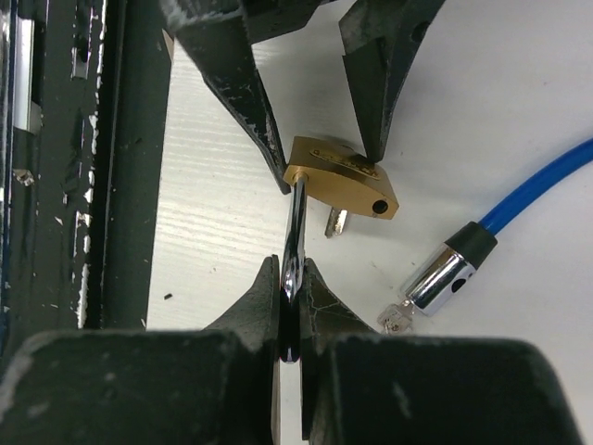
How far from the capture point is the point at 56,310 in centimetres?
25.5

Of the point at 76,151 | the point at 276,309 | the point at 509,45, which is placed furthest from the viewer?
the point at 76,151

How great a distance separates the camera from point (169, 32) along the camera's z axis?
9.47 inches

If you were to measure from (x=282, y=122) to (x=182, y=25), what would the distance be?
0.433 feet

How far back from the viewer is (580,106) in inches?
8.26

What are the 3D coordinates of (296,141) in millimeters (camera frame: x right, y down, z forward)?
(0, -43, 191)

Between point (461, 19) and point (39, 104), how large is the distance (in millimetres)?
273

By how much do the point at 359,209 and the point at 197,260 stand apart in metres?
0.124

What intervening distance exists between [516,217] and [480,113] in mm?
67

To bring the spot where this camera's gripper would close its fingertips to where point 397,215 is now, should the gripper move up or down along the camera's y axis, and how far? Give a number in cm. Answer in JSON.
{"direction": "up", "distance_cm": 2.2}

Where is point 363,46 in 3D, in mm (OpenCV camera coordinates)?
(31, -82, 166)

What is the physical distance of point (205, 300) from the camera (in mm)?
247

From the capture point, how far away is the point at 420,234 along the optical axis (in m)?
0.228

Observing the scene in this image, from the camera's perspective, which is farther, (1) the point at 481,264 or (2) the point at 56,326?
(2) the point at 56,326

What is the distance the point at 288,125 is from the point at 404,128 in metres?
0.071

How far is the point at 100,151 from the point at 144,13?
9.6 centimetres

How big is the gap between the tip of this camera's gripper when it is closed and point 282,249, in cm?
8.9

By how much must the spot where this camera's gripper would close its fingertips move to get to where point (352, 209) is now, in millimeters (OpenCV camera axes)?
(29, -24, 24)

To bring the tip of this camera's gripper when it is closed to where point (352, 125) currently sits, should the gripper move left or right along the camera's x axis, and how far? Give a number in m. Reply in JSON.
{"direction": "right", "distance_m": 0.036}

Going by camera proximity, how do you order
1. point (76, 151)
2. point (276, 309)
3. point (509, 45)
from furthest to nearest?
point (76, 151)
point (509, 45)
point (276, 309)

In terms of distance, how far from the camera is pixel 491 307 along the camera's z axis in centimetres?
23.0

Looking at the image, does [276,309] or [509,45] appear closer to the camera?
[276,309]

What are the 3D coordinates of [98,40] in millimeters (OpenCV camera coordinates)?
(-127, -118, 230)

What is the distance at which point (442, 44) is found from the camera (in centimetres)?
21.3

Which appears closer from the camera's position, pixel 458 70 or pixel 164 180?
pixel 458 70

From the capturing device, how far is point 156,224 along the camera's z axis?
0.243 m

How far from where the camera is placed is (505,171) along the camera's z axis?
0.218 meters
